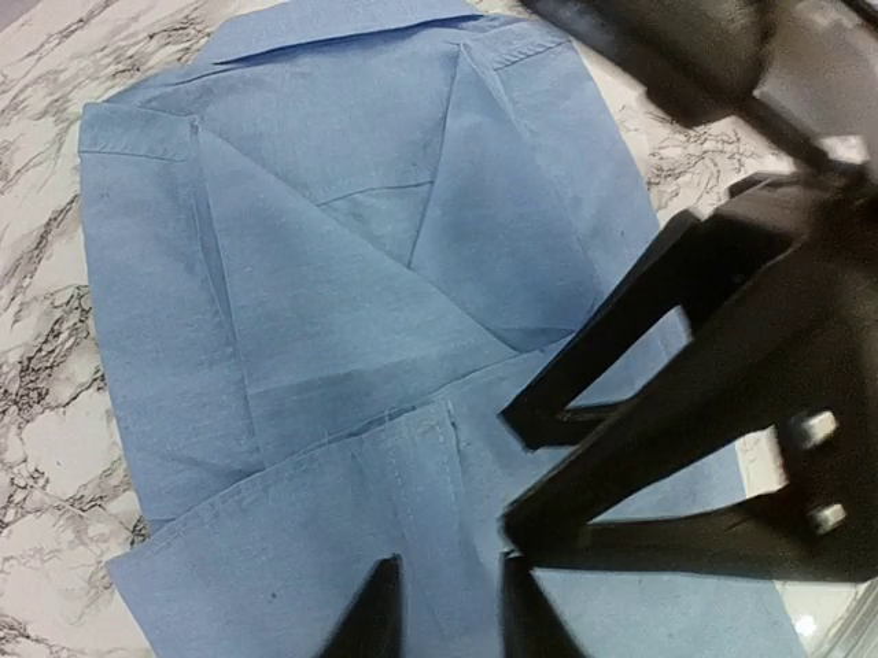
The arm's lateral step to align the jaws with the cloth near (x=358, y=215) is 4 cm left.
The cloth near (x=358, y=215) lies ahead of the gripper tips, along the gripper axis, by 13 cm.
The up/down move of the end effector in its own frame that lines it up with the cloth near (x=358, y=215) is 6 cm up.
